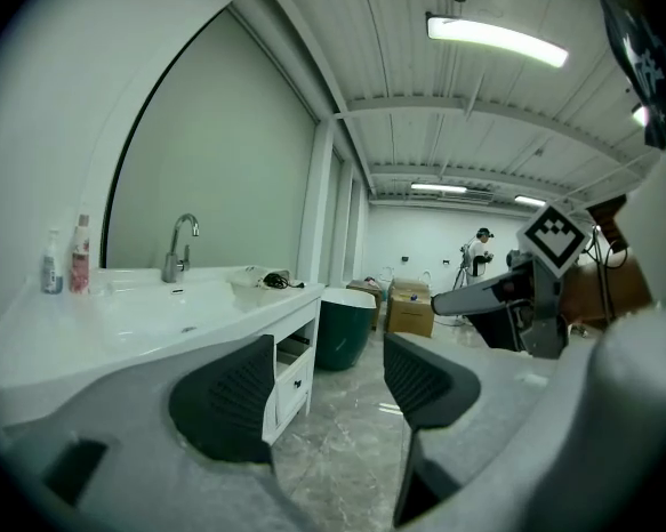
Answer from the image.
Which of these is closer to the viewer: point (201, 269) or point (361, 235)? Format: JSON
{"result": "point (201, 269)"}

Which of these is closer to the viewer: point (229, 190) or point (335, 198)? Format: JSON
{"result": "point (229, 190)"}

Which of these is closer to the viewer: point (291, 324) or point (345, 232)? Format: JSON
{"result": "point (291, 324)"}

